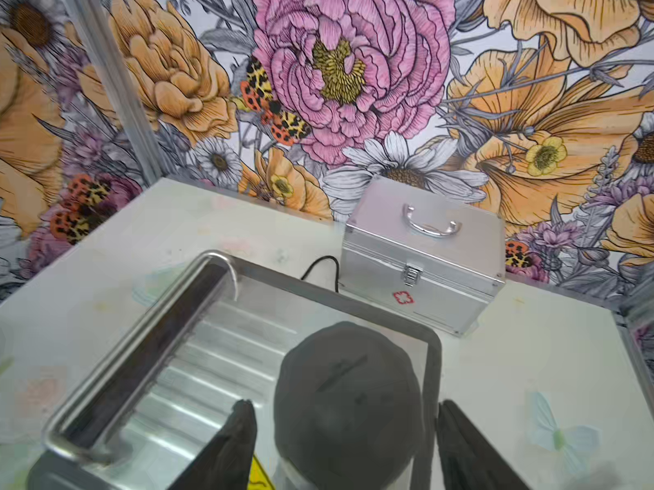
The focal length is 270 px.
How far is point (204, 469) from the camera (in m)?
0.065
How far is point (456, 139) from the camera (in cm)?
50.4
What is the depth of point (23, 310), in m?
0.469
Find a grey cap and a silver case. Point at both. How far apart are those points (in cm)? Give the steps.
Grey cap: pixel (347, 412), depth ~ 12.2 cm
Silver case: pixel (459, 262), depth ~ 42.4 cm
Difference in the image plane ~ 18.1 cm
Depth difference = 42.4 - 12.2 = 30.2 cm
Distance = sqrt(difference in the image plane**2 + depth difference**2) = sqrt(18.1**2 + 30.2**2) = 35.2 cm
